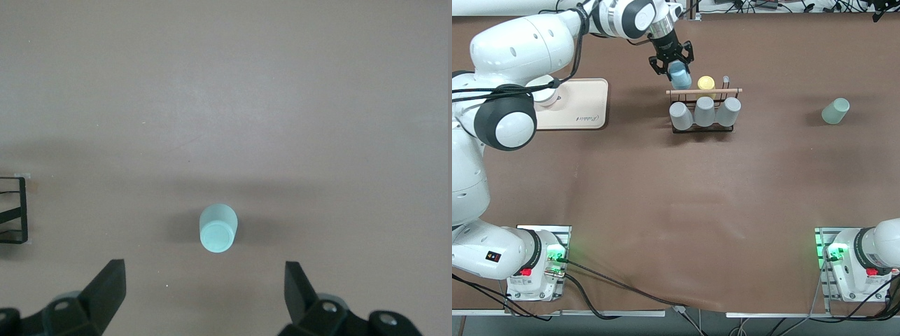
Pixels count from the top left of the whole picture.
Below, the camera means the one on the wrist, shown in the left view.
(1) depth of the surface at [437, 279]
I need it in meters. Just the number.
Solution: 0.539
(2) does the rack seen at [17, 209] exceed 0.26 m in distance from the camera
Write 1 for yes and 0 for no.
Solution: 1
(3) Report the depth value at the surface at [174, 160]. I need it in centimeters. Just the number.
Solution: 51.8
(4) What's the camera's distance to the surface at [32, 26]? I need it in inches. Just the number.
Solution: 19.4
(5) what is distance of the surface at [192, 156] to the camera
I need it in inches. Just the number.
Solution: 20.3
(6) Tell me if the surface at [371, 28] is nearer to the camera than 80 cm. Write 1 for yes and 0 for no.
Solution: 1
